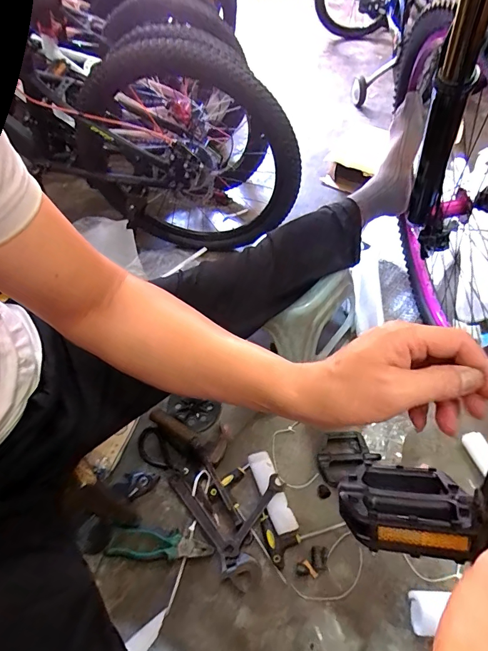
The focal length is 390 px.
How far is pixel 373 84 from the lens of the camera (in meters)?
1.663

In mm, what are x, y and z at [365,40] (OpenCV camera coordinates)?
(618, -1455, 1990)

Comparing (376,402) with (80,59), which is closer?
(376,402)

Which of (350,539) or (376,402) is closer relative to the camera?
(376,402)

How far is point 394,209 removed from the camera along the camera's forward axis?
2.895 feet

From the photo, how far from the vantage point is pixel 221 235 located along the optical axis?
112.9cm

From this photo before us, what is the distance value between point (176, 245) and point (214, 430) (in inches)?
22.67

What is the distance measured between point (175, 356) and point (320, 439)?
0.539m

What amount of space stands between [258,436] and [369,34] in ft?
6.956

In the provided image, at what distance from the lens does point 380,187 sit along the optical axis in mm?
860

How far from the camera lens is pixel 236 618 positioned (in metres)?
0.637

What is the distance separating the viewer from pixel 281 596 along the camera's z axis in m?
0.655

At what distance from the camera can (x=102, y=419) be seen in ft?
1.728

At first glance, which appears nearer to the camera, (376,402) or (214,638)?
(376,402)

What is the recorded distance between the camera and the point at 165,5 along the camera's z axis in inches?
42.98

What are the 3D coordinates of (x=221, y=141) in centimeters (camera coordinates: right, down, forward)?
(-6.6, -54.8, 115.9)

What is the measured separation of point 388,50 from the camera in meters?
1.834

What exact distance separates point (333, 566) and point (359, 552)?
5.3cm

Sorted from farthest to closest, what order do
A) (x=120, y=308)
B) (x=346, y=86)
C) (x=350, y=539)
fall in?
1. (x=346, y=86)
2. (x=350, y=539)
3. (x=120, y=308)

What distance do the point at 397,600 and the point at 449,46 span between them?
0.800 meters

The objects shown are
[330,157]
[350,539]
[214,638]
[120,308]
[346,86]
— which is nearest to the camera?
[120,308]

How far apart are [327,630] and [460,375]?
56.8 centimetres

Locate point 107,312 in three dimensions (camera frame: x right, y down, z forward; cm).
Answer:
(-12.7, -1.2, 36.2)
